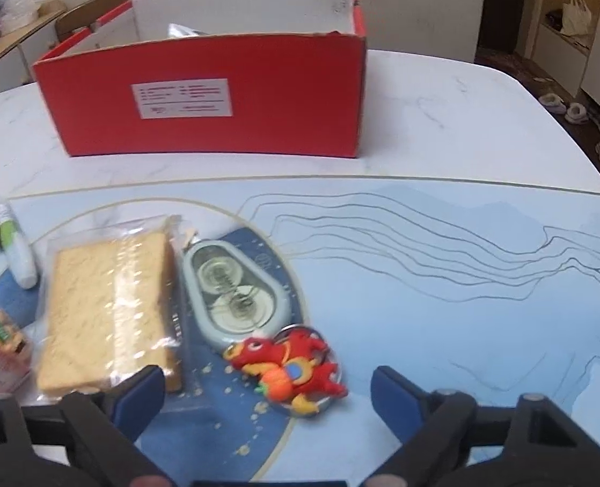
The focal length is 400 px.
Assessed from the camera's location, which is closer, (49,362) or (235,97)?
(49,362)

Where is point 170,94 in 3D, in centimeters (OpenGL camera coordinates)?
(-10.2, 12.2, -29.5)

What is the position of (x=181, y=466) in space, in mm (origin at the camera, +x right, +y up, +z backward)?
(-57, -109, -168)

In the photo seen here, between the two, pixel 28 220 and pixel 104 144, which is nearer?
pixel 28 220

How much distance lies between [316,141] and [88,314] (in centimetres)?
21.8

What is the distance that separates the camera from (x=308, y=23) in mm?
430

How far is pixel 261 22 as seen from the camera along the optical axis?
0.435 metres

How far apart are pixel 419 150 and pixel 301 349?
0.759 feet

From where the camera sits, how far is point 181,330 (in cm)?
20.6

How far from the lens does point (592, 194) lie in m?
0.312

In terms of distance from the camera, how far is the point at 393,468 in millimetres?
60

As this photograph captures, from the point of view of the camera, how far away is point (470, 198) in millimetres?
299

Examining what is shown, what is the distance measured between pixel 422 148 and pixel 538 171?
0.118m

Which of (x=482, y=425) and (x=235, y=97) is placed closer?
(x=482, y=425)

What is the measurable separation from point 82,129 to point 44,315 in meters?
0.189

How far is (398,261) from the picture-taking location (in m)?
0.257

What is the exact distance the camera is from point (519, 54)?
100.64 inches

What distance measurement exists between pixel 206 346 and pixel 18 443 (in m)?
0.162

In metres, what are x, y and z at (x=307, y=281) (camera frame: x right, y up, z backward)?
(0.005, -0.024, -0.246)

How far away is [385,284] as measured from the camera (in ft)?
0.798

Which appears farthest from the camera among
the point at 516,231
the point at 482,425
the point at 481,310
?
the point at 516,231

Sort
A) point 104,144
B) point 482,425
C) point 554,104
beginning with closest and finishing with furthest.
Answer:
point 482,425
point 104,144
point 554,104

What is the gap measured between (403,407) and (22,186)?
395mm
